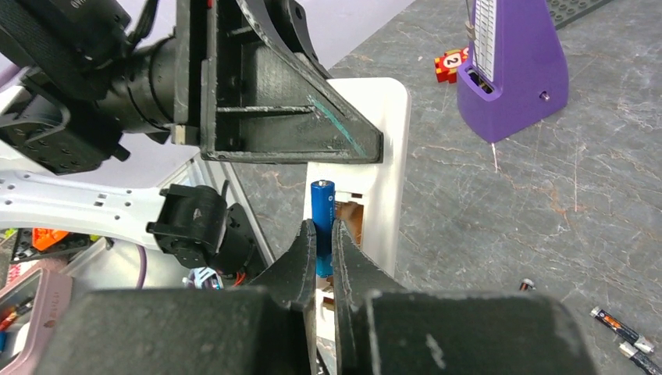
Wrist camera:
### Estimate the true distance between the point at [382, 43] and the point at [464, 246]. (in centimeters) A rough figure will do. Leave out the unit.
43

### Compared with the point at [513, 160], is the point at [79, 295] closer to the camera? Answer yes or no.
no

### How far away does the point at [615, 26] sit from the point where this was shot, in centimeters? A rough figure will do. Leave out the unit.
43

